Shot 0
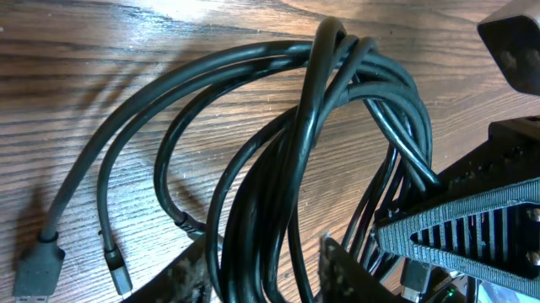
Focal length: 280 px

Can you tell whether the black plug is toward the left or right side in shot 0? Left
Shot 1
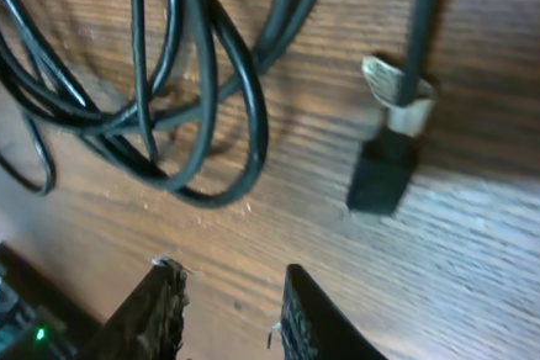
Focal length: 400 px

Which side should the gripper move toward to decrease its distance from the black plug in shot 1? Right
